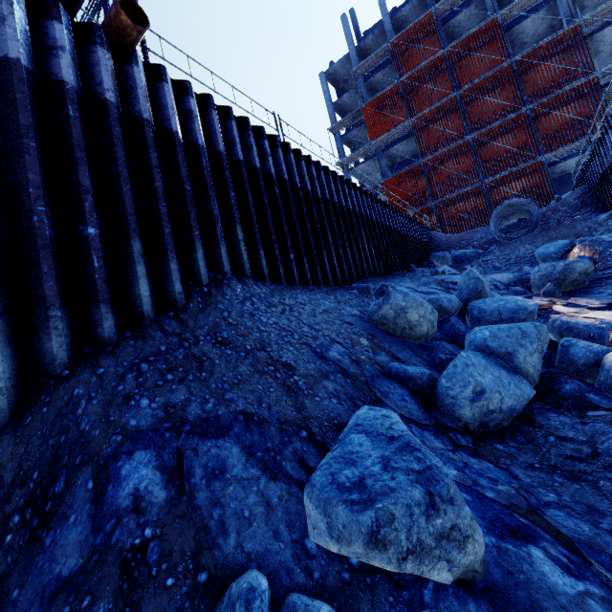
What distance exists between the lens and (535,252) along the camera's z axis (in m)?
11.9

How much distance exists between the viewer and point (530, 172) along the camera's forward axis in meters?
23.1

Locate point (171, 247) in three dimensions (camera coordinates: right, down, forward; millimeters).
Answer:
(-2019, -884, 4598)

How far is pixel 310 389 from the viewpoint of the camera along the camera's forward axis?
144 inches

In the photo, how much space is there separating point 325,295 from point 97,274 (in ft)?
14.2

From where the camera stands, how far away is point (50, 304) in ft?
10.7

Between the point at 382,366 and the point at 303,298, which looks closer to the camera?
the point at 382,366

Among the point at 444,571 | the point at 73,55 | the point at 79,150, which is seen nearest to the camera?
the point at 444,571

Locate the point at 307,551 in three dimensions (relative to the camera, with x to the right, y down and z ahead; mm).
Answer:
(10, 1735, 2164)

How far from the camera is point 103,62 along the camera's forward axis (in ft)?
14.5

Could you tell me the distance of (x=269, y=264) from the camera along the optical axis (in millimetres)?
6527

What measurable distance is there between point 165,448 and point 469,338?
4.38 meters

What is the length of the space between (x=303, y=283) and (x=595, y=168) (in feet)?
51.1

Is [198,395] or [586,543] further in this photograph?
[198,395]

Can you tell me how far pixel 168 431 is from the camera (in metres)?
2.82

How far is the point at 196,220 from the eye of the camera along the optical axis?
5.13 metres

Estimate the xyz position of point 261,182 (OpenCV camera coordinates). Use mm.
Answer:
(-983, -2736, 6762)

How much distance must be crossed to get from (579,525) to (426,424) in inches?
56.7

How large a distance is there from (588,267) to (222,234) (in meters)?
9.24

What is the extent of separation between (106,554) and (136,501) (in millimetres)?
320

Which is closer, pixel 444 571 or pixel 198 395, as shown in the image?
pixel 444 571

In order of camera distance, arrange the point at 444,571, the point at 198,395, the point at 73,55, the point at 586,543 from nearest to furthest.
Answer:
the point at 444,571
the point at 586,543
the point at 198,395
the point at 73,55

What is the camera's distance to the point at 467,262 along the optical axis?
50.8 ft
